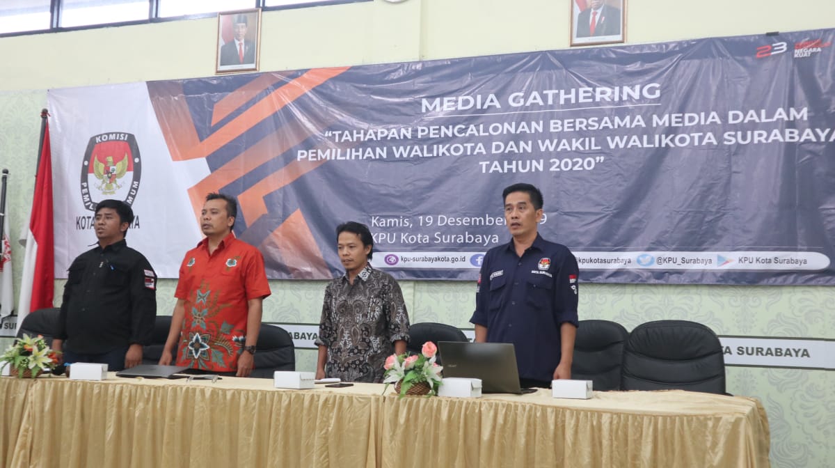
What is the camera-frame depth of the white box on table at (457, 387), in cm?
235.5
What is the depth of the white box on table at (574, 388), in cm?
233.2
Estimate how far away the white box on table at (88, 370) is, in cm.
282.6
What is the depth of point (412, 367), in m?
2.385
